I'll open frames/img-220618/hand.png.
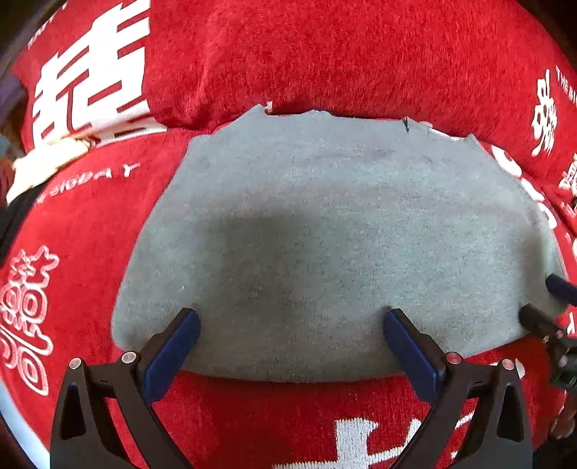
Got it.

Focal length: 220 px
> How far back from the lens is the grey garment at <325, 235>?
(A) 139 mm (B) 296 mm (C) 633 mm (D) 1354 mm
A
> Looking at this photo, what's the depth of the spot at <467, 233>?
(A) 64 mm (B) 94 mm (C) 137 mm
C
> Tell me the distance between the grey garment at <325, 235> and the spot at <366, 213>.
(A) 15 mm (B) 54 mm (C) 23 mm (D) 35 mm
D
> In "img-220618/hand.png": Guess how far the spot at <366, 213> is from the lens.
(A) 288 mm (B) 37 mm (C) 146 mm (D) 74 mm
C
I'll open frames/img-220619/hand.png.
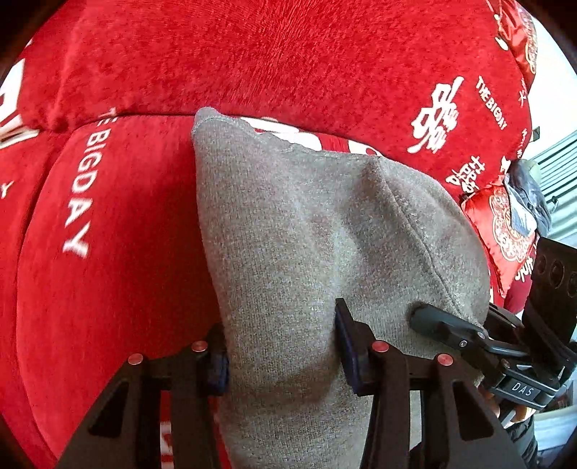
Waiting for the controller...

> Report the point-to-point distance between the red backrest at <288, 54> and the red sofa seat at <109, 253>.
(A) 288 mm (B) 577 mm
A
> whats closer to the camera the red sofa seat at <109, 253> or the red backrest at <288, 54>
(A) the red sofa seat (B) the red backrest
A
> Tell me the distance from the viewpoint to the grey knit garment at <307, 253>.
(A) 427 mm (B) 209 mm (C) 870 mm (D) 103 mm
D
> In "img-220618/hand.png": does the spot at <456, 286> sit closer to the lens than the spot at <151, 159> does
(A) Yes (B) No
A
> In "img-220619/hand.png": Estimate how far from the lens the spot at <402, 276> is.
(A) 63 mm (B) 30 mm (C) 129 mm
C
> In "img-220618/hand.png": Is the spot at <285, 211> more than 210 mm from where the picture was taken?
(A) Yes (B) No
B
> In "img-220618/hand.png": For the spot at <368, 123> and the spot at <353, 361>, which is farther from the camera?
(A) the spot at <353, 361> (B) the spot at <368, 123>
B
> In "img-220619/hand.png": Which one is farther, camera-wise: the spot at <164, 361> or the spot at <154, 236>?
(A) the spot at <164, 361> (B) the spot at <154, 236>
B
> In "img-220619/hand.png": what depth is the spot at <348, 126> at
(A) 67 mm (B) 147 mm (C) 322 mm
C
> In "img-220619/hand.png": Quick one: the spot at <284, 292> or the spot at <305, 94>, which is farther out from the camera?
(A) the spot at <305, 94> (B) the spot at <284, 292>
A
